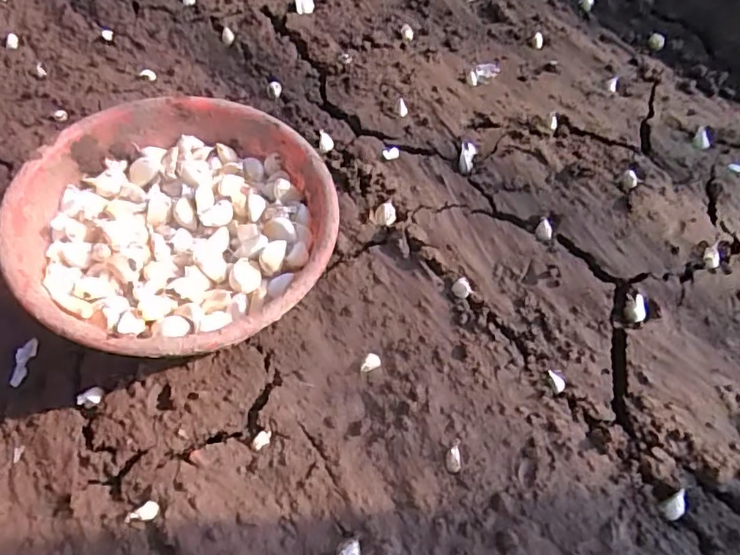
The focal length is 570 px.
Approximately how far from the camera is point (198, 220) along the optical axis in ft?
1.842

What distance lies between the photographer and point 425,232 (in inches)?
23.05

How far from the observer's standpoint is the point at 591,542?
450mm

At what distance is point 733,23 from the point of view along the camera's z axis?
27.88 inches

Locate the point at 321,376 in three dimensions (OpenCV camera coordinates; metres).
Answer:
(-0.045, 0.092, 0.527)

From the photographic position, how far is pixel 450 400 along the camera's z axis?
0.519 metres

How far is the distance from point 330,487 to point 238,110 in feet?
1.268

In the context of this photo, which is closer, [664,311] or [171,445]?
[171,445]

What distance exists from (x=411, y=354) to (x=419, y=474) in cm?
10.8

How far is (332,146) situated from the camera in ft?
2.156

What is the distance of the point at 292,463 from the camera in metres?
0.490

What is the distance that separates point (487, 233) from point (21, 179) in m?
0.442

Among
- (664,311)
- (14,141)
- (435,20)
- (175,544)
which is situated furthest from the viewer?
(435,20)

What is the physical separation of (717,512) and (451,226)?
0.334 m

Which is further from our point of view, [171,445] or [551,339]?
[551,339]

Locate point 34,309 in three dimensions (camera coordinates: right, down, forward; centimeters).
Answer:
(-26.1, 2.5, 43.9)

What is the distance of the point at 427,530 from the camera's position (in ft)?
1.527

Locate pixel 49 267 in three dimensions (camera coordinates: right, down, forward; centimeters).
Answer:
(-29.1, -0.9, 51.3)

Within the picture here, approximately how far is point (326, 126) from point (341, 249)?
0.176m

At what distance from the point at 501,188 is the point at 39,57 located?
28.04 inches

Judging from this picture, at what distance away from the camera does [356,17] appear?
0.800 m

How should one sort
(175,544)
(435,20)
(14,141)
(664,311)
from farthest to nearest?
1. (435,20)
2. (14,141)
3. (664,311)
4. (175,544)

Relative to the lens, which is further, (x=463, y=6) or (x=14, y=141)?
(x=463, y=6)
